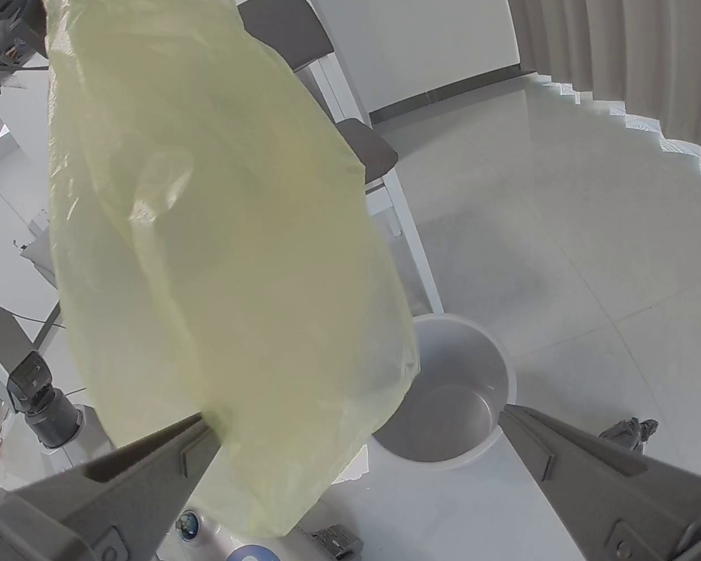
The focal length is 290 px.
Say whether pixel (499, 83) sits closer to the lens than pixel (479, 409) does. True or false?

False.

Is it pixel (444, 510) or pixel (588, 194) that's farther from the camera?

Pixel (588, 194).

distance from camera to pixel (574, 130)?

Approx. 96 cm.

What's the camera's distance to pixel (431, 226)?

Approx. 95 cm.

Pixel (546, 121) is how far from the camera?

Approx. 109 cm.

